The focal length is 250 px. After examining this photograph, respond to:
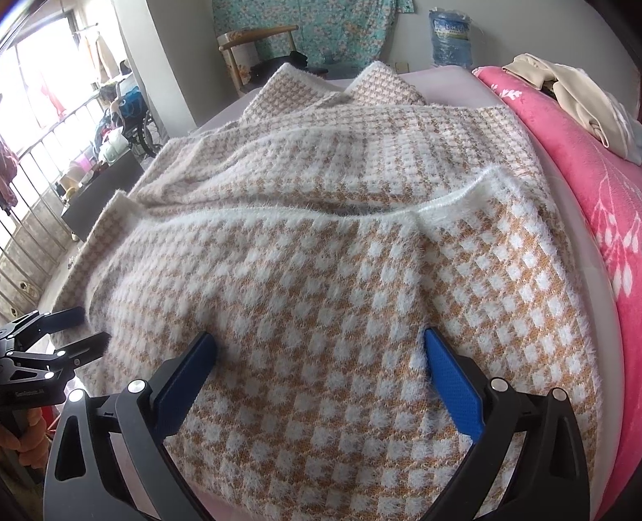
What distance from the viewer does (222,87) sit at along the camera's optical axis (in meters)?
1.36

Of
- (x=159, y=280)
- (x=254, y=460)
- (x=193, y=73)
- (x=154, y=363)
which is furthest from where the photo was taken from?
(x=193, y=73)

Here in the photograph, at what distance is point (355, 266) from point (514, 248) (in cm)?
8.9

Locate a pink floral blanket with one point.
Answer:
(606, 197)

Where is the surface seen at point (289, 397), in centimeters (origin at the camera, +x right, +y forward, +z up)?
(-1.3, 9.5, -5.8)

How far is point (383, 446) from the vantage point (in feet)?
0.26

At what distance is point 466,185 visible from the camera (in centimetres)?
12.6

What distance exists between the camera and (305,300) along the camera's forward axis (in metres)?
0.12

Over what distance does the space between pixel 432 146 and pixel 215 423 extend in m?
0.23

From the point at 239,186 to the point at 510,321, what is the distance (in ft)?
0.61

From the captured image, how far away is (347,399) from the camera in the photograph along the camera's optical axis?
95mm

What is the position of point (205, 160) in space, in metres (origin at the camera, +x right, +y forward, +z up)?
(-0.126, 0.242, 0.111)

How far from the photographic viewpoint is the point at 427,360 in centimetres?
9.7

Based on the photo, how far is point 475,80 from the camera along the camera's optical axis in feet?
1.06

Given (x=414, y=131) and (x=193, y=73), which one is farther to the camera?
(x=193, y=73)

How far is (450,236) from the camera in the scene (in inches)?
5.00

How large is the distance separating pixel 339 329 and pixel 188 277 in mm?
86

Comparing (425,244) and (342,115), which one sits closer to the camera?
(425,244)
